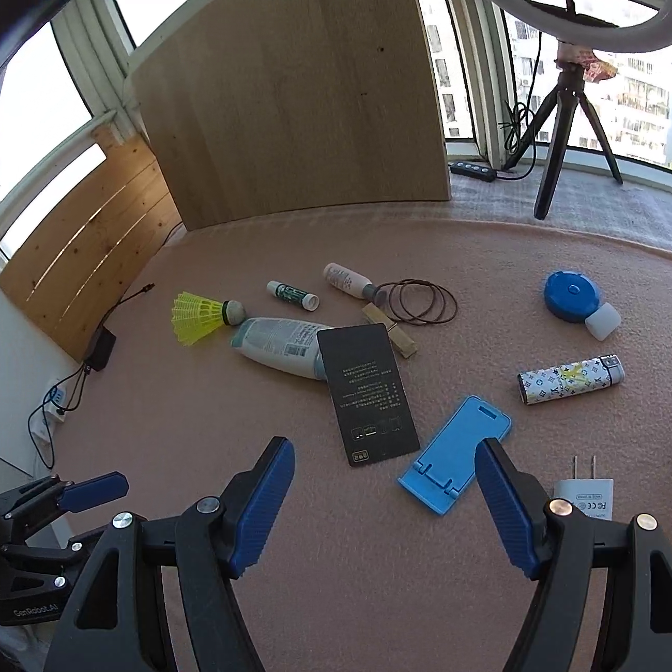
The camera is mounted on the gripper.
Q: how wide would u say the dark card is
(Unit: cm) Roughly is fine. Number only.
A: 5
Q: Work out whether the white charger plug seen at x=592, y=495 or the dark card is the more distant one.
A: dark card
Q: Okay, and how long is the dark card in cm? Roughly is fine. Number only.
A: 10
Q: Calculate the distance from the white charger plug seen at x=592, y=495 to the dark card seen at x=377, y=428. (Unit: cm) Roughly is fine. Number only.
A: 14
